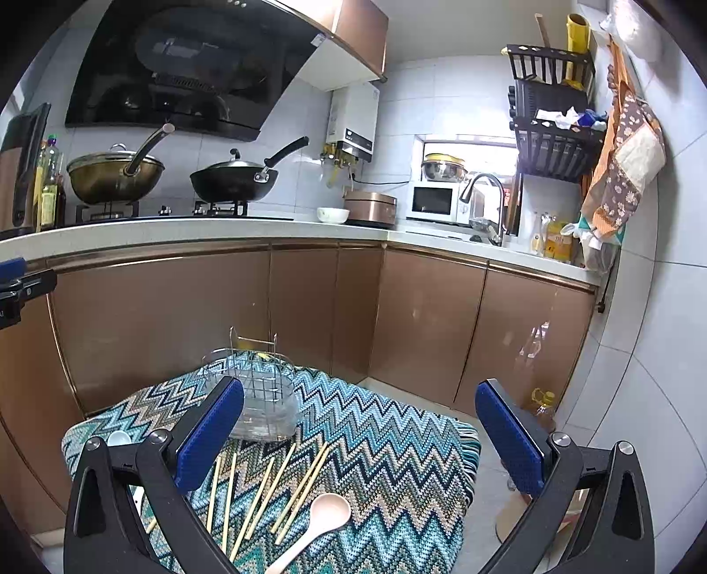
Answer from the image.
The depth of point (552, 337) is 0.82 m.
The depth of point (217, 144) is 0.92 m.
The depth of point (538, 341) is 0.85 m.
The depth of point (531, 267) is 0.83 m.
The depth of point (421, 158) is 1.60 m.
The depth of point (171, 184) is 0.82 m.
